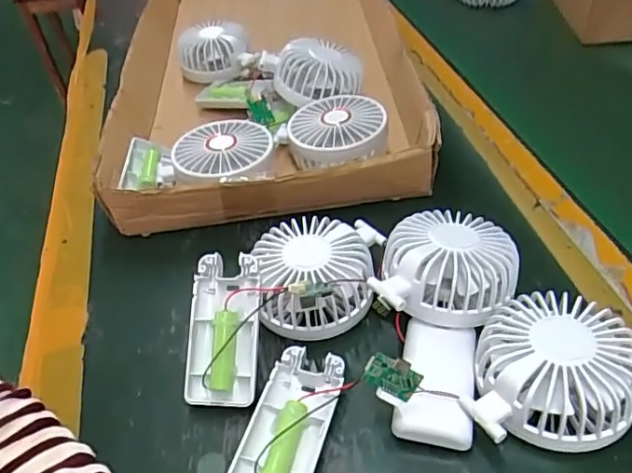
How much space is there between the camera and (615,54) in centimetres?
65.6

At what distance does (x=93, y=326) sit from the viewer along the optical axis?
0.400 meters

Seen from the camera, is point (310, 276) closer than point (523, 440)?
No

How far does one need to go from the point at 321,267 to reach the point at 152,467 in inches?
6.21

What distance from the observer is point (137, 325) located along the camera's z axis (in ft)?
1.311

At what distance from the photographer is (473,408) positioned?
0.979ft

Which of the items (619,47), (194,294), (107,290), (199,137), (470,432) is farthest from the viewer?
(619,47)

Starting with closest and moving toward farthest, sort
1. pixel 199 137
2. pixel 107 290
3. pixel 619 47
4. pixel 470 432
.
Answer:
pixel 470 432 < pixel 107 290 < pixel 199 137 < pixel 619 47

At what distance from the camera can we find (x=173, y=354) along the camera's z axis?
1.237 feet

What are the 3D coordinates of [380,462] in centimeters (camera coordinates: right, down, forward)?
(3.6, 12.7, 30.8)

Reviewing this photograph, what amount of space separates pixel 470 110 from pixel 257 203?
0.840 ft

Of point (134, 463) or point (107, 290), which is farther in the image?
point (107, 290)

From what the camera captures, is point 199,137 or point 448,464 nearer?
point 448,464

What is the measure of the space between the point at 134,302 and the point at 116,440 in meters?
0.110

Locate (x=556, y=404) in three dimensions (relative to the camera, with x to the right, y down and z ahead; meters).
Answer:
(0.126, 0.088, 0.286)

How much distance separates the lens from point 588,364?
29.1cm

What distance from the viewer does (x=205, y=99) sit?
60.3 cm

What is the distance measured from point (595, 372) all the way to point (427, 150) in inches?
8.17

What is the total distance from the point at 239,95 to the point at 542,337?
40.7cm

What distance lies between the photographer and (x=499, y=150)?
0.510 metres

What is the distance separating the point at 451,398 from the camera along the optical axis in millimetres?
307

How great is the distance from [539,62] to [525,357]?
519 mm

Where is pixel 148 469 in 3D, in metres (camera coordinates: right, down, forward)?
(-0.097, 0.136, 0.319)
